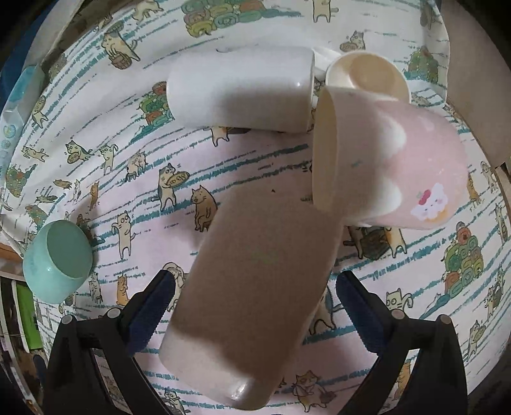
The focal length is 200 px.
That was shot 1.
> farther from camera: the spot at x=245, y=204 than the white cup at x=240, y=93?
No
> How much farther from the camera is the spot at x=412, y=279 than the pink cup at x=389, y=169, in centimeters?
4.6 cm
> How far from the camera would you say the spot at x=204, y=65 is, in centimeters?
11.2 cm
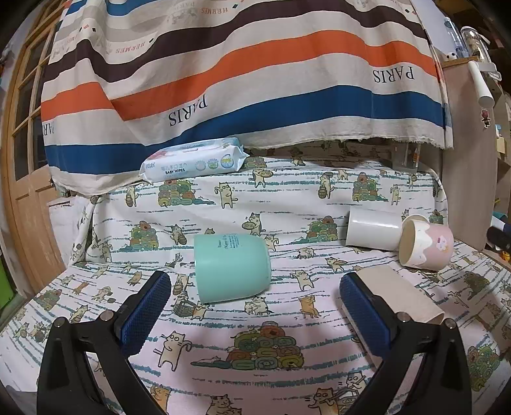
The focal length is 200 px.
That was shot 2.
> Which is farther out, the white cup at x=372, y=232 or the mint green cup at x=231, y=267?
The white cup
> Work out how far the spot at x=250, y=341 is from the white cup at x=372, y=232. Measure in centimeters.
28.7 cm
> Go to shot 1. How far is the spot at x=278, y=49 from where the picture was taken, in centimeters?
10.4 cm
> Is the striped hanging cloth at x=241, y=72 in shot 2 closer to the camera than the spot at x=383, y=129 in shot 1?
No
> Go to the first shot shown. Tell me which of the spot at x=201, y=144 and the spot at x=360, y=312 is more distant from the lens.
The spot at x=201, y=144
